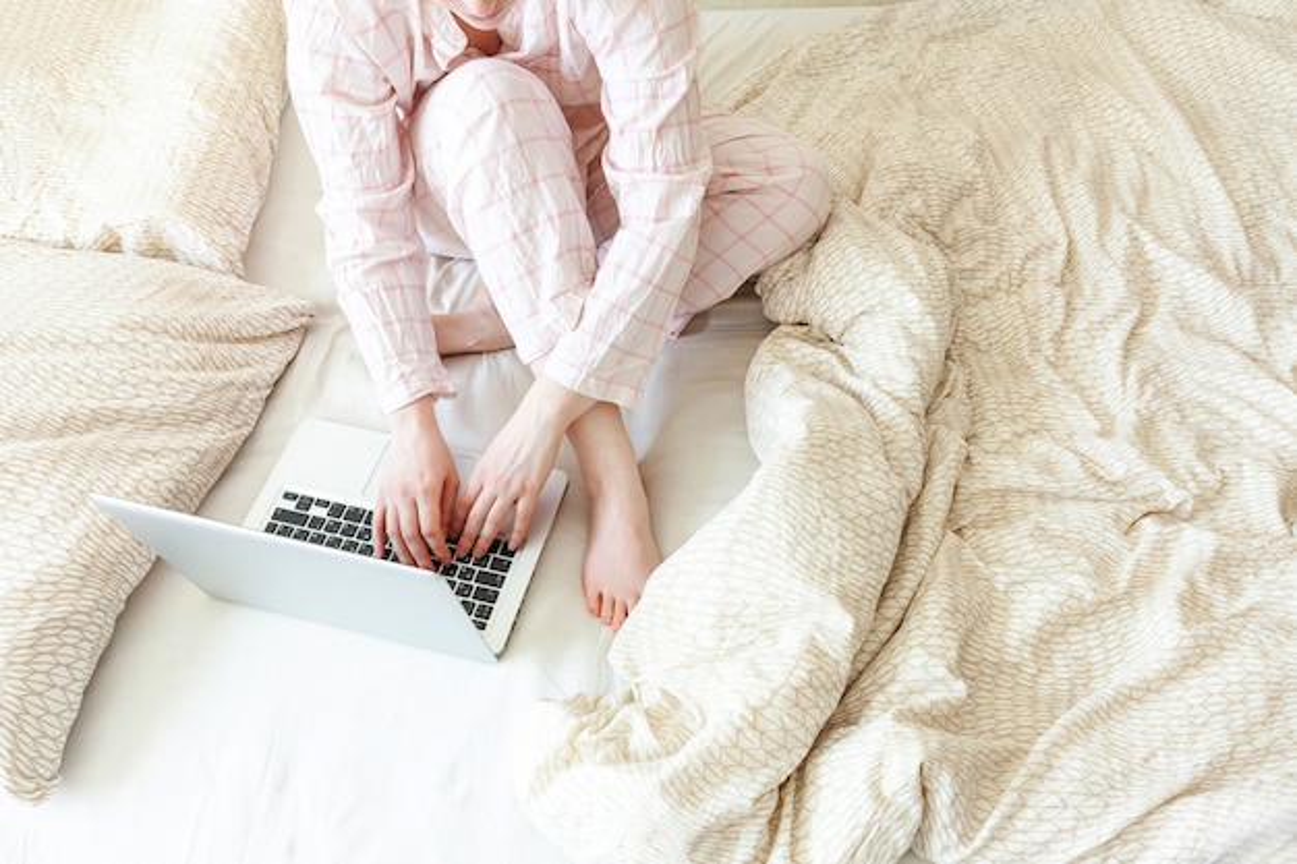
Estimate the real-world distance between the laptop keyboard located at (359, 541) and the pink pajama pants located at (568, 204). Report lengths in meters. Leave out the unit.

0.3

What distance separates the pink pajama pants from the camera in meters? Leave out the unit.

1.3

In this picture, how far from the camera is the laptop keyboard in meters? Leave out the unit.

1.3

